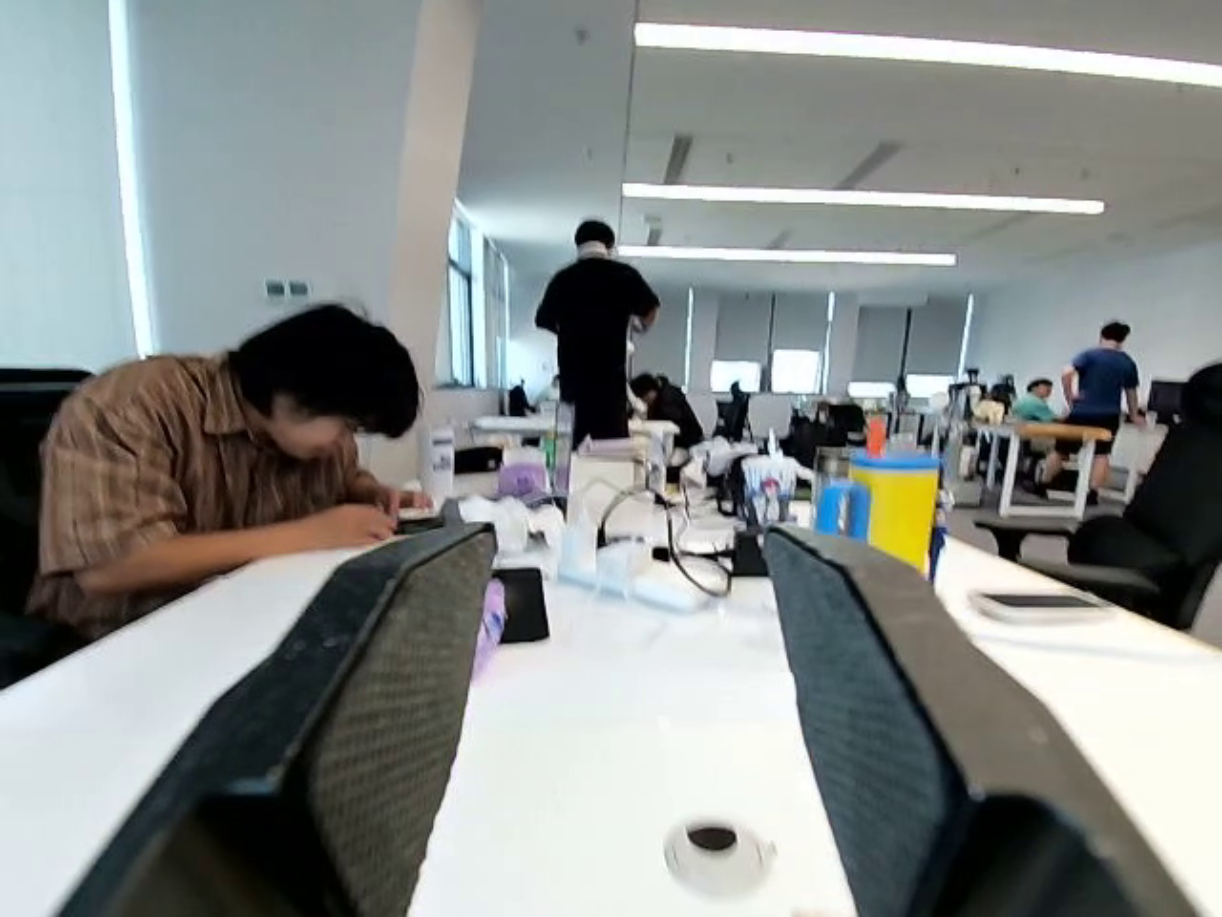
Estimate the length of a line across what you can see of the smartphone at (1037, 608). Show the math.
Actual size ≈ 17.7 cm
Edges: (974, 608), (1112, 608)
Size in pixels = 1112 − 974 = 138 px
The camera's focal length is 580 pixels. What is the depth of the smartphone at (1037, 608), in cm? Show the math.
Depth = focal length × actual size ÷ size in pixels = 580 × 17.7 ÷ 138 = 74.4 cm
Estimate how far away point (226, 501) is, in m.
0.919
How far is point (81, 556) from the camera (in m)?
0.747
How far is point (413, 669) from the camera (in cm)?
6.9
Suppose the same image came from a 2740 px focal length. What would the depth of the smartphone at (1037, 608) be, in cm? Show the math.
Depth = focal length × actual size ÷ size in pixels = 2740 × 17.7 ÷ 138 = 351.4 cm
